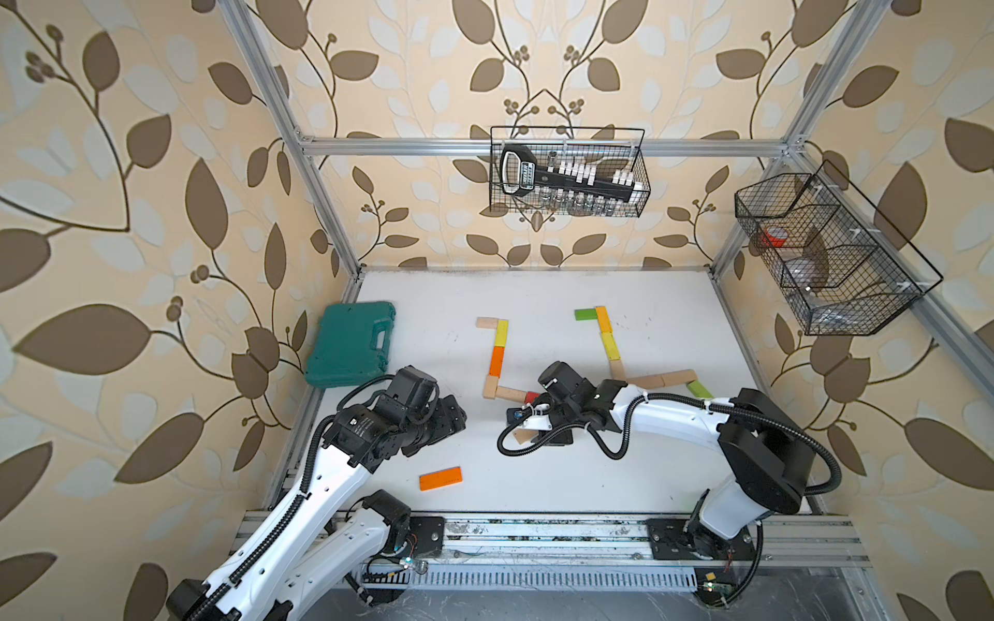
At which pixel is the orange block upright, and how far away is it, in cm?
(495, 366), 100.6 cm
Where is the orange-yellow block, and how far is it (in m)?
(602, 314), 1.101 m
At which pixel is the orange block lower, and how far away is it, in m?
(452, 476), 0.830 m
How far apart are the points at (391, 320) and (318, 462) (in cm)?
61.9
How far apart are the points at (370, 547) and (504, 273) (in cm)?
81.9
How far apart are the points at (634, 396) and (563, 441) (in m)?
0.23
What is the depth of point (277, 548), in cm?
41.8
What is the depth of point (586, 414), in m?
0.65
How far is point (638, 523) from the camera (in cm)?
78.1
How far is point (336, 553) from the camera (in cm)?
55.1
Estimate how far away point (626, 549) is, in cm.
74.2
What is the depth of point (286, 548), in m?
0.42
